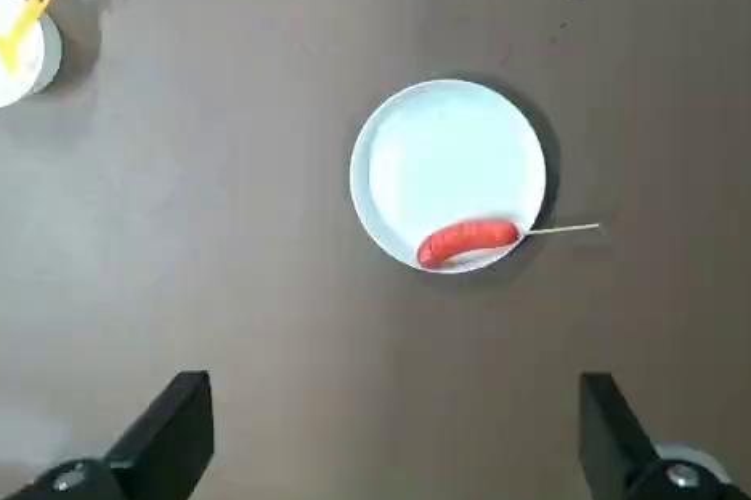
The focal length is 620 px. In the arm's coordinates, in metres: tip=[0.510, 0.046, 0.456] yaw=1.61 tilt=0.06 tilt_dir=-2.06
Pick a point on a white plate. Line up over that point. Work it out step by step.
White plate: at (448, 151)
Where the gripper would land: (451, 178)
Gap right in the picture ≈ -0.003 m
Gap up in the picture ≈ 0.026 m
Picture right, in the arm's axes = (cos(yaw), sin(yaw)) = (cos(1.61), sin(1.61)) = (-0.039, 0.999)
Picture up, in the arm's axes = (-sin(yaw), cos(yaw)) = (-0.999, -0.039)
Move = gap right · picture right + gap up · picture up = -0.003 · (-0.039, 0.999) + 0.026 · (-0.999, -0.039) = (-0.026, -0.004) m
New position = tip + move = (0.510, 0.046) + (-0.026, -0.004) = (0.484, 0.042) m
Length of the move = √((-0.026)² + (-0.004)²) = 0.026 m
Lined up to begin with (within 0.02 m)? 0.026 ≥ 0.02, so no
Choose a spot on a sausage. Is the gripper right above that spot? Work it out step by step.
Sausage: at (490, 231)
Where the gripper would land: (451, 178)
Gap right in the picture ≈ 0.036 m
Gap up in the picture ≈ -0.047 m
Picture right, in the arm's axes = (cos(yaw), sin(yaw)) = (cos(1.61), sin(1.61)) = (-0.039, 0.999)
Picture up, in the arm's axes = (-sin(yaw), cos(yaw)) = (-0.999, -0.039)
Move = gap right · picture right + gap up · picture up = 0.036 · (-0.039, 0.999) + (-0.047) · (-0.999, -0.039) = (0.046, 0.038) m
New position = tip + move = (0.510, 0.046) + (0.046, 0.038) = (0.556, 0.084) m
Length of the move = √(0.046² + 0.038²) = 0.060 m
Lined up (within 0.02 m)? 0.060 ≥ 0.02, so no
